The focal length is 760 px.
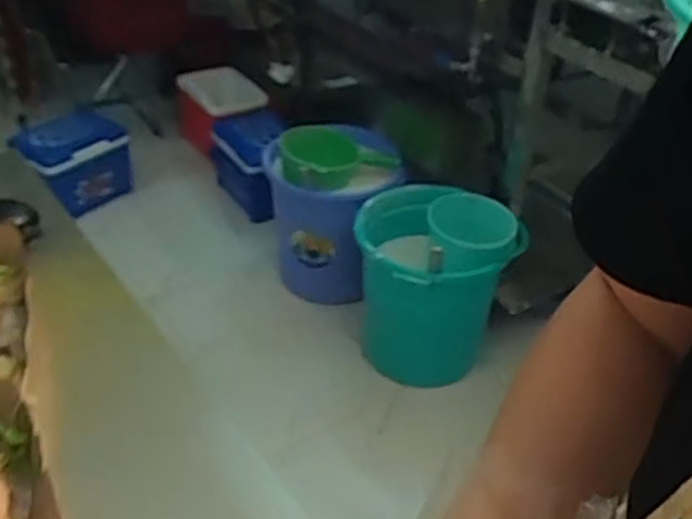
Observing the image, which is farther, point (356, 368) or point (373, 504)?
point (356, 368)

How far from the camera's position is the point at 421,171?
5.817 ft

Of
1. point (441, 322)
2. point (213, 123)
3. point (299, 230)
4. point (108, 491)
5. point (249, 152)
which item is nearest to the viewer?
point (108, 491)

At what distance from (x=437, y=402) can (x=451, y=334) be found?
0.174 m

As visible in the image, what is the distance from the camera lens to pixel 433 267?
1.477 m

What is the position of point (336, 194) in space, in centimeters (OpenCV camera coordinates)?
(-2.1, -14.7, 171.9)

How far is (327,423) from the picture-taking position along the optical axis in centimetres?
160.9

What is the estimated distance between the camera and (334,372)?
170.3 centimetres

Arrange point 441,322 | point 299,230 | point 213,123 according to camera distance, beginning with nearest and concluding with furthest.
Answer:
point 441,322 < point 299,230 < point 213,123

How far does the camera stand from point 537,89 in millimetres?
1646

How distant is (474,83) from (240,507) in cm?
105.6

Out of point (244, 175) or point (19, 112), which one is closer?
point (244, 175)

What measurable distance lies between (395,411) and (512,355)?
30.3cm

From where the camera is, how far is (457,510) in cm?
34.7

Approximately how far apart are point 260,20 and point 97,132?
94.5cm

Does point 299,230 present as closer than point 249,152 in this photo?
Yes

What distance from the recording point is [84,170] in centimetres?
215.8

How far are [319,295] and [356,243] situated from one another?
19.0 cm

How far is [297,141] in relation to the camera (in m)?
1.803

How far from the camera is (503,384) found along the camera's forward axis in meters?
1.750

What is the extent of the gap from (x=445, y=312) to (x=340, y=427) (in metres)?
0.333

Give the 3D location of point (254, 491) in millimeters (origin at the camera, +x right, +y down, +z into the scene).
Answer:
(-177, 452, 1482)

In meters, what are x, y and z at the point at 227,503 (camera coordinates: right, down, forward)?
(-0.226, 0.467, 1.458)
